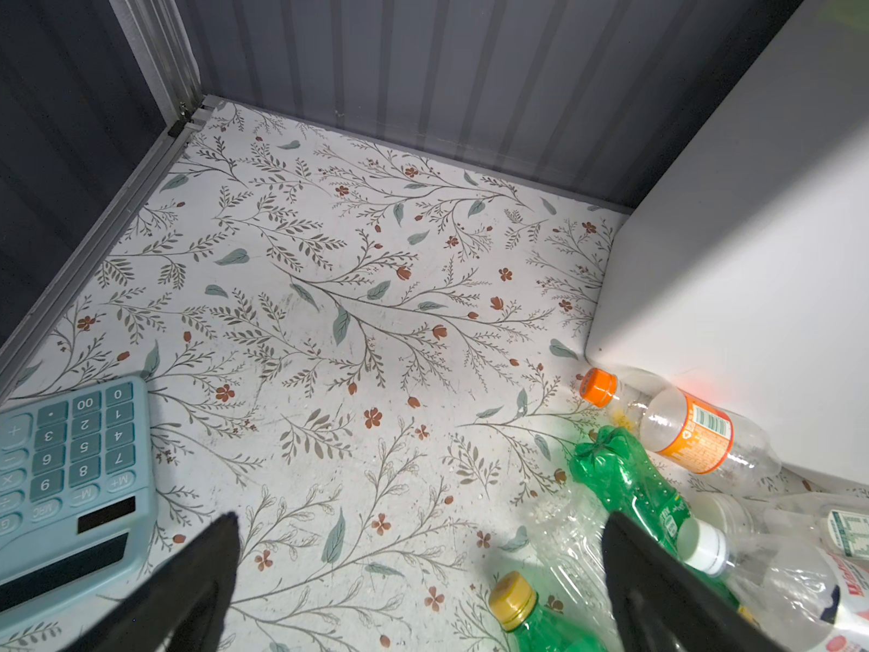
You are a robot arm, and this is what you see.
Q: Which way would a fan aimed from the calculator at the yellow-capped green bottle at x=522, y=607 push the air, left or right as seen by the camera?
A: Right
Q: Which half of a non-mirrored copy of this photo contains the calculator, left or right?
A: Left
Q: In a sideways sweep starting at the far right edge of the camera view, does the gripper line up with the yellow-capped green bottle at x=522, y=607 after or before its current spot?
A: Before
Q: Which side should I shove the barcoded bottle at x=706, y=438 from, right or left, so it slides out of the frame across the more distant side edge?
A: Right
